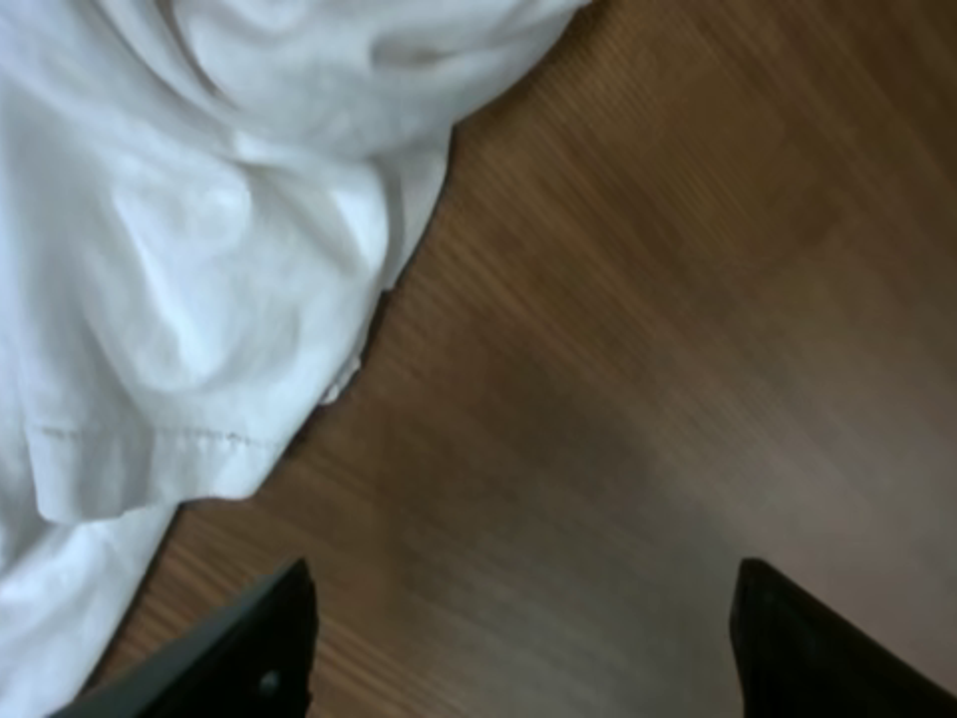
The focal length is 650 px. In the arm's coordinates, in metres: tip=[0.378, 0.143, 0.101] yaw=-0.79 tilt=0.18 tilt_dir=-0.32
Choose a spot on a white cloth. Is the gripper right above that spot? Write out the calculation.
White cloth: pixel (166, 156)
Going straight down, the gripper lands at: (468, 335)
Gap right in the picture ≈ -0.065 m
Gap up in the picture ≈ 0.056 m
Picture right, in the arm's axes = (cos(yaw), sin(yaw)) = (cos(-0.79), sin(-0.79)) = (0.704, -0.710)
Picture up, in the arm's axes = (-sin(yaw), cos(yaw)) = (0.710, 0.704)
Move = gap right × picture right + gap up × picture up = -0.065 × (0.704, -0.710) + 0.056 × (0.710, 0.704) = (-0.006, 0.086) m
New position = tip + move = (0.378, 0.143) + (-0.006, 0.086) = (0.372, 0.229) m
Length of the move = √((-0.006)² + 0.086²) = 0.086 m
Lined up (within 0.02 m)? 0.086 ≥ 0.02, so no
